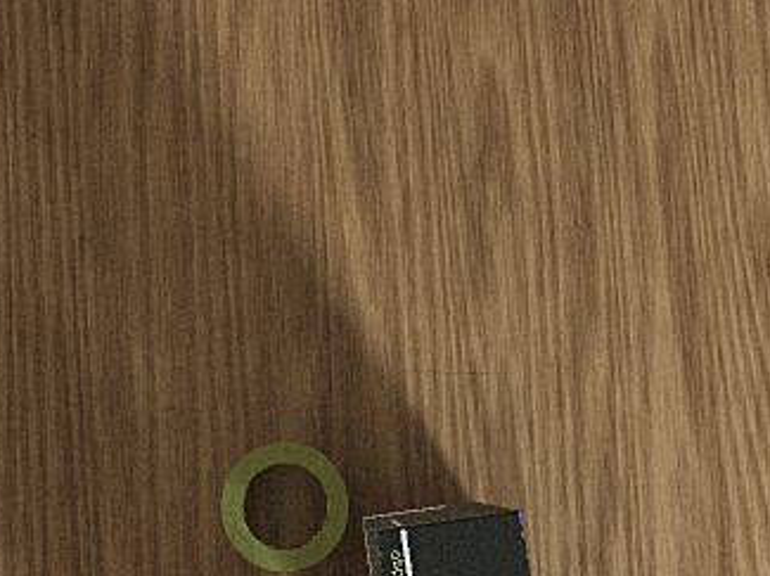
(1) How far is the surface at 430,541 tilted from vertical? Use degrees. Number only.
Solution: 90
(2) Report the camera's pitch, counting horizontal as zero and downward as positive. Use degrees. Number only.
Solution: 84
